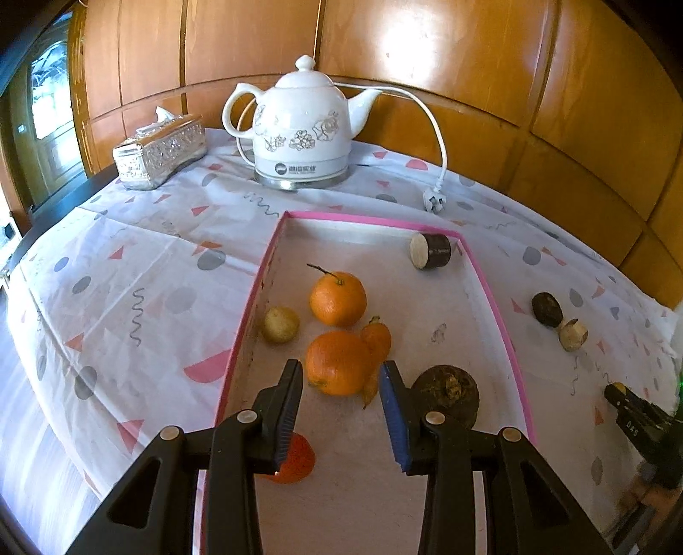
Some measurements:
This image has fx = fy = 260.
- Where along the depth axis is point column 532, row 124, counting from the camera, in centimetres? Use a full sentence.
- The distance from the camera to point column 532, row 124 is 27.8 centimetres.
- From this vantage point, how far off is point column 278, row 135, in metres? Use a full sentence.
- From the lens, point column 278, row 135 is about 0.283 metres away.
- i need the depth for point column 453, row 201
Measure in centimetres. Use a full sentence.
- The camera is separated from point column 453, row 201 by 37.0 centimetres.
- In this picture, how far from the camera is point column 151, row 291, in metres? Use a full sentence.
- Point column 151, row 291 lies at roughly 0.200 metres from the camera.
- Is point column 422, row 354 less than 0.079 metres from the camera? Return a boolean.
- false
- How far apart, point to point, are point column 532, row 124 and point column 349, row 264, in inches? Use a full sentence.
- The Euclidean distance from point column 532, row 124 to point column 349, row 264 measures 16.3 inches.
